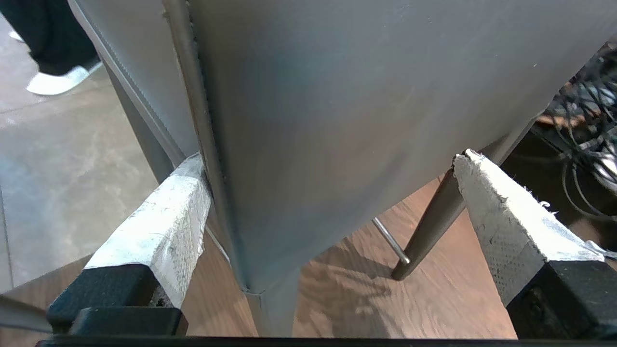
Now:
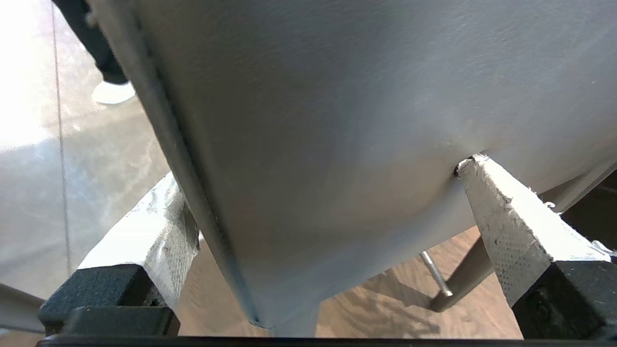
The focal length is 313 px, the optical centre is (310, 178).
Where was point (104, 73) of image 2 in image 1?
[40, 63]
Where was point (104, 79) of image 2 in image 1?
[40, 69]
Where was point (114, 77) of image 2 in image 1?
[52, 67]
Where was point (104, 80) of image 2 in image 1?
[40, 71]
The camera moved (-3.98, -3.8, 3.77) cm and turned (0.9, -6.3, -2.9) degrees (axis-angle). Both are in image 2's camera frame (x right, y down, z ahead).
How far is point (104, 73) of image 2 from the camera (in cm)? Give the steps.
Same point in image 1: (40, 63)
Lens distortion: small
With the camera's turn undone = (40, 63) rotated by (-0.9, 6.3, 2.9) degrees = (102, 66)
Disparity in y = 66 - 73 = -7 px, too small to triangulate
Estimated depth ≈ 108.0 cm
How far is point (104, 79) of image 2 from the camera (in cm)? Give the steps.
Same point in image 1: (40, 69)
Lens distortion: small
With the camera's turn undone = (40, 69) rotated by (-0.9, 6.3, 2.9) degrees = (101, 71)
Disparity in y = 71 - 79 = -8 px, too small to triangulate
Estimated depth ≈ 110.7 cm
